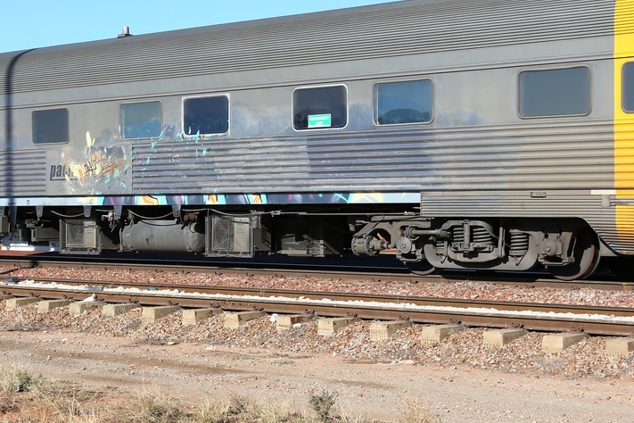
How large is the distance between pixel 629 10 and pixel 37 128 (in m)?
9.47

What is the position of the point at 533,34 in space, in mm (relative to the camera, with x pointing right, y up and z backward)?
(2560, 2097, -12845)

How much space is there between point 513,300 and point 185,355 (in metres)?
3.87

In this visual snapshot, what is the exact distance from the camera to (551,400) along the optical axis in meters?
8.31

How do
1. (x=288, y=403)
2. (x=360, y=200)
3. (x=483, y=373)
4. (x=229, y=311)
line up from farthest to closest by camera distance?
(x=360, y=200) > (x=229, y=311) > (x=483, y=373) > (x=288, y=403)

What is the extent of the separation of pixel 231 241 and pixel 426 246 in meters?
3.06

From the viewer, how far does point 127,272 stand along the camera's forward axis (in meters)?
16.7

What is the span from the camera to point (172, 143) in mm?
15662

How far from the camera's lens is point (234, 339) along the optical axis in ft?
36.7

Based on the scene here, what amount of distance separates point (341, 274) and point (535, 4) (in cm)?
450

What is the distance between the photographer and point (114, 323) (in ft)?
39.8

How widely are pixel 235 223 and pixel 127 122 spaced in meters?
2.33

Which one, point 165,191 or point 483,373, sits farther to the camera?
point 165,191

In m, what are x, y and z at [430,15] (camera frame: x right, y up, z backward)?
(1.43, 2.48, -13.64)

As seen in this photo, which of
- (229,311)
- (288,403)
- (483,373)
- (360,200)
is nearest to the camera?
(288,403)

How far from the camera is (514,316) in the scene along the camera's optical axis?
34.2 feet

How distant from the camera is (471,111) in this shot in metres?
13.2

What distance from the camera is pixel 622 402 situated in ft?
27.0

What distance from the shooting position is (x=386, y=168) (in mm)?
13819

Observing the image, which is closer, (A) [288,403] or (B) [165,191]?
(A) [288,403]

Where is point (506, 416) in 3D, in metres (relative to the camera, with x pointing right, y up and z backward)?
(1.35, -1.46, -7.78)

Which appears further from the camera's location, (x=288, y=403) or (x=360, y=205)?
(x=360, y=205)

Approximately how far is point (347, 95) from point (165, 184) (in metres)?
3.33
